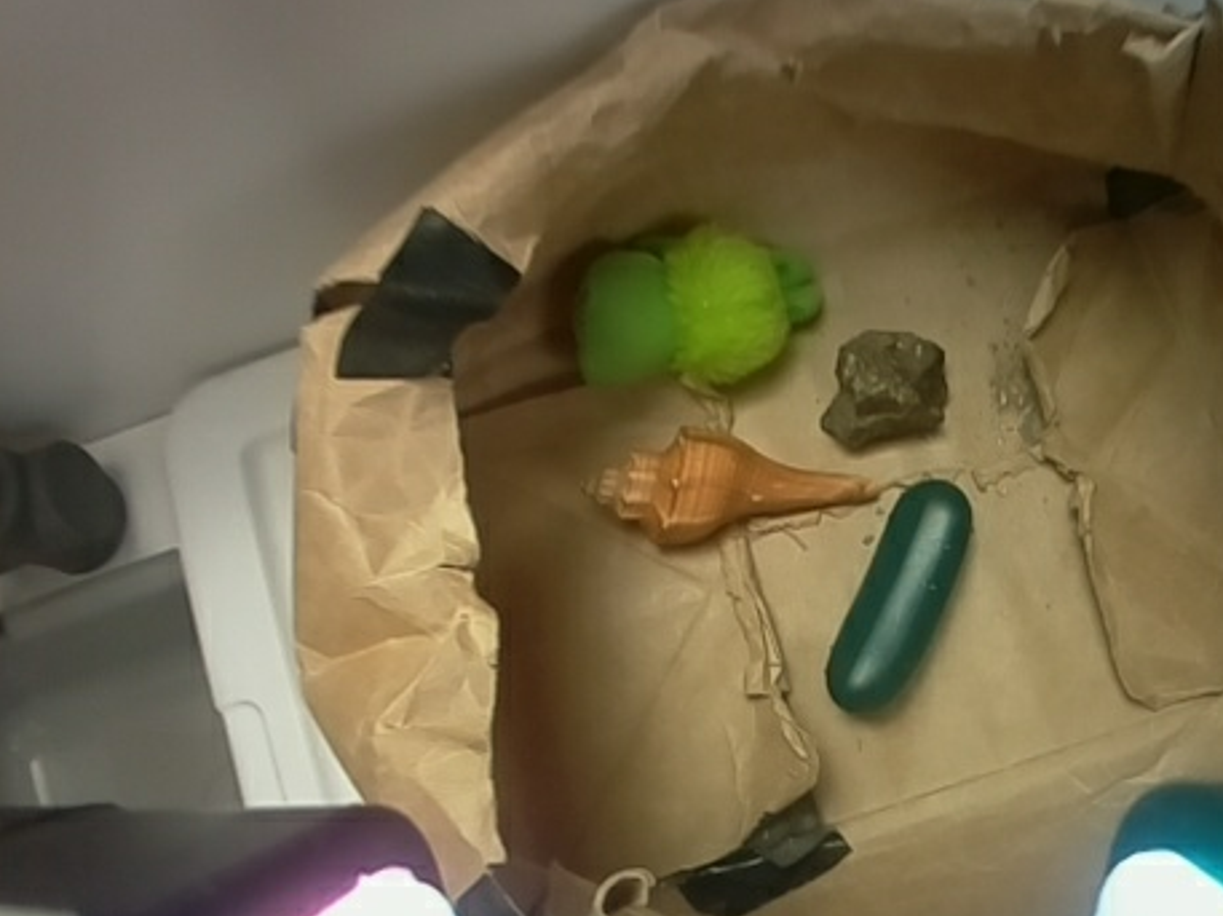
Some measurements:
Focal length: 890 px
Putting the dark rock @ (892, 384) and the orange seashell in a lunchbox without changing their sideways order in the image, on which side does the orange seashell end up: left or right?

Left.

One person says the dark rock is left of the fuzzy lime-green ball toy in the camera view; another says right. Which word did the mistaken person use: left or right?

Left.

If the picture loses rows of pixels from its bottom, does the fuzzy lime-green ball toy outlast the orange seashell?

Yes.

